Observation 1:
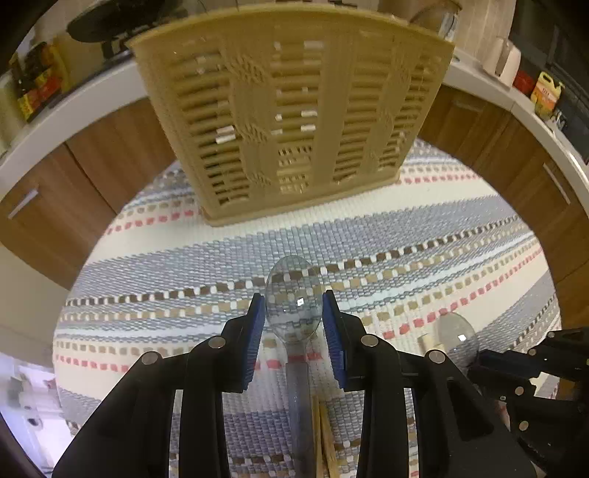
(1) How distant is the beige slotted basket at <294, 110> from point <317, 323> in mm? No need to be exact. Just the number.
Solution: 124
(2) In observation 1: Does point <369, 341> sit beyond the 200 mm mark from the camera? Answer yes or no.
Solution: no
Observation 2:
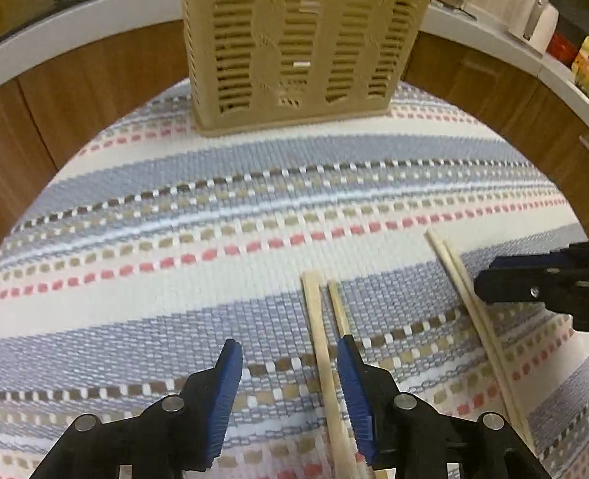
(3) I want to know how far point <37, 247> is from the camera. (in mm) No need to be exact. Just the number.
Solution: 156
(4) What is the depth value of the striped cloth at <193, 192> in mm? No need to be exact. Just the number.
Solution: 193
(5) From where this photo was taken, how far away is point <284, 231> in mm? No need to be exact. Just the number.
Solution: 183
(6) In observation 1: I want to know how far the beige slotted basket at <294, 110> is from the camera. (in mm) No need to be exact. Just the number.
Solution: 104
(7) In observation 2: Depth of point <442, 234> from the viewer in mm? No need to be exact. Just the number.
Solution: 196
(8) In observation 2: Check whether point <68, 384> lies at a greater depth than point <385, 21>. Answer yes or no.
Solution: no
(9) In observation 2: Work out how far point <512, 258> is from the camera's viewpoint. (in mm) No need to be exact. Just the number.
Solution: 155
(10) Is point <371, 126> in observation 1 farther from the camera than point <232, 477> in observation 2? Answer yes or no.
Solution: yes
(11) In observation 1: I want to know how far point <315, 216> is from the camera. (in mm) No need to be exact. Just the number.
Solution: 179
